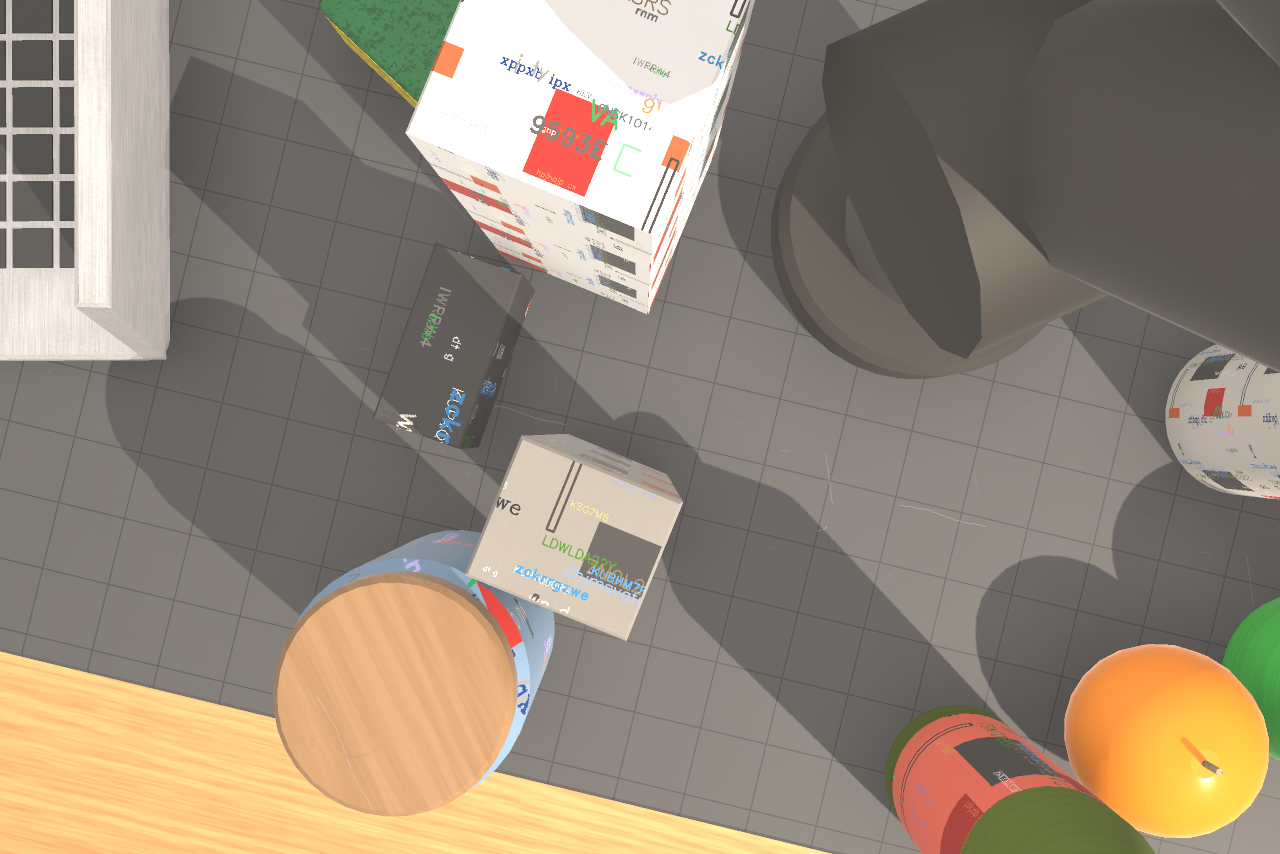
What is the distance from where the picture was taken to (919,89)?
0.876 feet

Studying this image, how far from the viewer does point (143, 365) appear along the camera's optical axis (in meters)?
0.480

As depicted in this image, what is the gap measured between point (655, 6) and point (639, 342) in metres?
0.208

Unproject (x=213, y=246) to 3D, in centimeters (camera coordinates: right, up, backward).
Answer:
(-17.7, 7.5, -48.0)

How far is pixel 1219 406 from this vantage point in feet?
1.408

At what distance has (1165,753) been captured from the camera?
1.359ft

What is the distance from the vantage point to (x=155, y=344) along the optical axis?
41.4 centimetres

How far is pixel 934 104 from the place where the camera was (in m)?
0.265

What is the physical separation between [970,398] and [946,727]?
5.25 inches

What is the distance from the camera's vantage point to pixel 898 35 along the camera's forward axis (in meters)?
0.279

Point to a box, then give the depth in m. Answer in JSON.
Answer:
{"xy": [577, 531], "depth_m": 0.292}

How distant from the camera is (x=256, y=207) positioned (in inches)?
18.89

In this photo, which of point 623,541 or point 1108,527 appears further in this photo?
point 1108,527

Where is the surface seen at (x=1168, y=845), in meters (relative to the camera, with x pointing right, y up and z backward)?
(0.219, -0.173, -0.479)

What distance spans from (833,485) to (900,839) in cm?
14.9

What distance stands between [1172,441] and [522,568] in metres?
0.306

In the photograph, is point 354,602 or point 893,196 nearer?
point 893,196

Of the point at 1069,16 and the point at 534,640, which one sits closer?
the point at 1069,16
